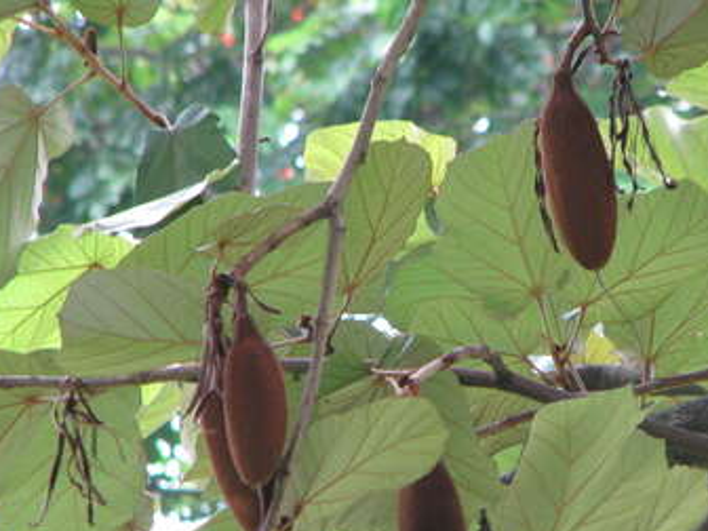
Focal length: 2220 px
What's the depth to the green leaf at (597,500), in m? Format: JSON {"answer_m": 1.25}
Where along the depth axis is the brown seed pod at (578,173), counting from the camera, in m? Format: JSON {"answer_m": 1.18}
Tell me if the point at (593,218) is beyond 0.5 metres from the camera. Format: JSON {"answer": true}
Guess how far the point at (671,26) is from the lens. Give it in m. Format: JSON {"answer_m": 1.32}
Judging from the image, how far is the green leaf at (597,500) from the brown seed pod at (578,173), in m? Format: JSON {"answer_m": 0.19}
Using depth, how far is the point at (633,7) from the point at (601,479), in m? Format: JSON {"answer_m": 0.29}
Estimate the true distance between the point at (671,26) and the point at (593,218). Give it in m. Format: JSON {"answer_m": 0.20}
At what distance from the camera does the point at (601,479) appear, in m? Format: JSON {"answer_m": 1.24}
